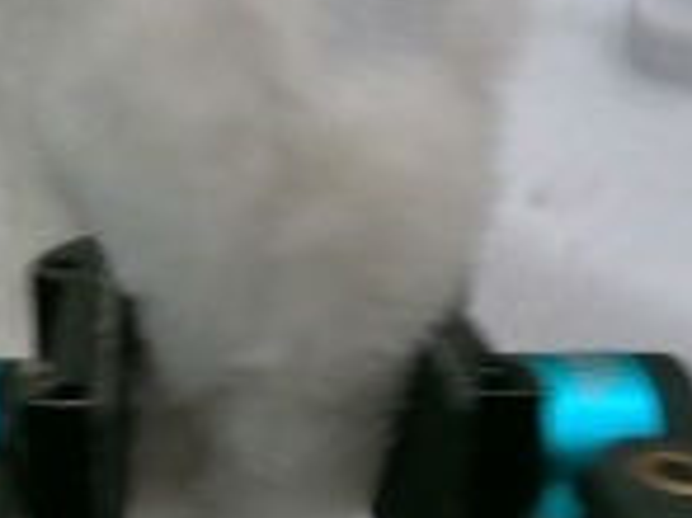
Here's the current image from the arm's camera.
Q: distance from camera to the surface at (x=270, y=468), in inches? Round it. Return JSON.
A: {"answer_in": 4}
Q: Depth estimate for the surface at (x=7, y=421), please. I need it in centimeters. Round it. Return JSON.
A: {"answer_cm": 8}
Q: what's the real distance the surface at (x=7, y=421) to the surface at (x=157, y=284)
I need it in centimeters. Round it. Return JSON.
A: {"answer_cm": 2}
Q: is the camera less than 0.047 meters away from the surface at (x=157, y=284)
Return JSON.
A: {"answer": false}
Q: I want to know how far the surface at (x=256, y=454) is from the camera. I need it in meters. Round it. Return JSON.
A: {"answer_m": 0.10}
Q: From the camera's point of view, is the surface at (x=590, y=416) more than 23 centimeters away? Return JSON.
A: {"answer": false}
